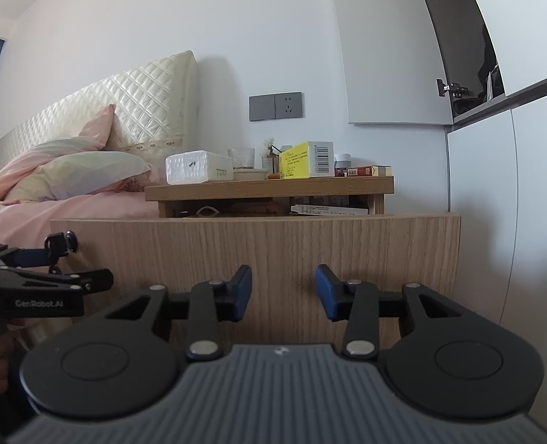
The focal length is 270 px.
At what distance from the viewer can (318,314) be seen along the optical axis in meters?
0.156

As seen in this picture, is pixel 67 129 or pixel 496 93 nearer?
pixel 496 93

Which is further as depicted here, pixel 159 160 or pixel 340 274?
pixel 159 160

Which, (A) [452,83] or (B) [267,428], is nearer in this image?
(B) [267,428]

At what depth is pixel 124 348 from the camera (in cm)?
5.3

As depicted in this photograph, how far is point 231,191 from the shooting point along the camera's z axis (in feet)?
1.283

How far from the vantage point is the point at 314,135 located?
787 millimetres

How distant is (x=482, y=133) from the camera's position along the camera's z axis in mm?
476

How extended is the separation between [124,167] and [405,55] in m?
0.883

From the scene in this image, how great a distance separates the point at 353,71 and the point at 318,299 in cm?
78.6

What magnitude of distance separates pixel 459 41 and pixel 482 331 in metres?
1.021

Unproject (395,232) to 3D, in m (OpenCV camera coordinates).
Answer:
(0.067, 0.006, 0.138)

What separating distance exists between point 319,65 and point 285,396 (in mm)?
895

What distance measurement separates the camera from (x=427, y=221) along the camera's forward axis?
0.134 metres

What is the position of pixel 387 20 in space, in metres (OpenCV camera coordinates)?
(0.377, -0.672, 0.644)

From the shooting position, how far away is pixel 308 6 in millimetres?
711

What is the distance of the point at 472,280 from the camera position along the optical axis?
563 mm
